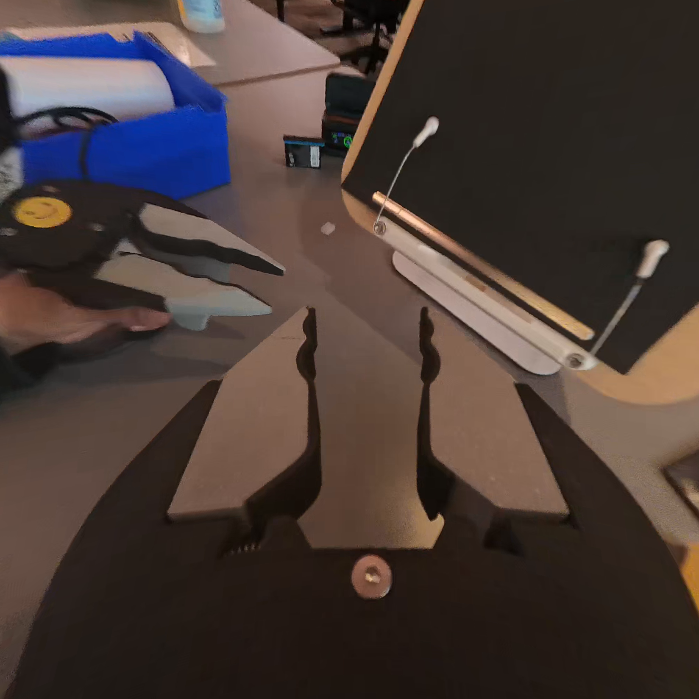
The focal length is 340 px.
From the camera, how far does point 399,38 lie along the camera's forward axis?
0.271 m

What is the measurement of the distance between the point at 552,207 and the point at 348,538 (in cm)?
28.5

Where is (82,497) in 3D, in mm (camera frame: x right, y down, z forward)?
(-186, 103, 257)

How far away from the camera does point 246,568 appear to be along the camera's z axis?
0.052 metres

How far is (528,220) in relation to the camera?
25.0 centimetres

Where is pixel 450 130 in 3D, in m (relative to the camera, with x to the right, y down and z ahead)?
(0.083, -0.177, 0.265)

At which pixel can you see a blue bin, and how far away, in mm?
[139,147], 362 mm

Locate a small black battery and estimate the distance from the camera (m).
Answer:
[304, 151], 0.478 m

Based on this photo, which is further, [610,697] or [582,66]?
[582,66]

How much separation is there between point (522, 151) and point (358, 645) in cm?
30.0

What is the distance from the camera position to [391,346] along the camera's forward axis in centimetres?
34.5

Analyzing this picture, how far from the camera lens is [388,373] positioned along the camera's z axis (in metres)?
0.329

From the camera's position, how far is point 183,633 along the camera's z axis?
1.83 inches

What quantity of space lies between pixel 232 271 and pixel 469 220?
0.253m

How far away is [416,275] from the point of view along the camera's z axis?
0.395 metres

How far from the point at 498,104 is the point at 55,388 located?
415 mm

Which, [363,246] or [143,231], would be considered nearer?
[143,231]

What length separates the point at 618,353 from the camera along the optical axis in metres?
0.238

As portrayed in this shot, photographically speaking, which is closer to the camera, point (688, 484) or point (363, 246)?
point (688, 484)
